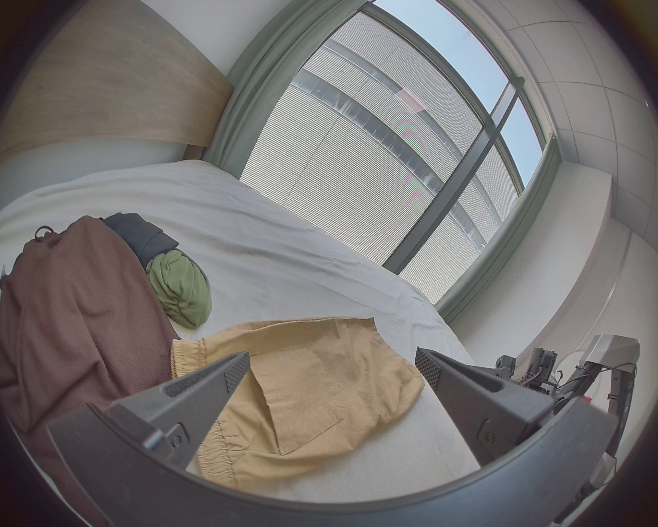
Question: Estimate how far from the lens point x=448, y=301 is. A rough figure will do.
Answer: approximately 156cm

Question: Depth estimate for point x=256, y=337, please. A rough figure will do.
Answer: approximately 21cm

Question: What's the camera depth reading for point x=307, y=388? A rough figure will do.
Answer: approximately 21cm

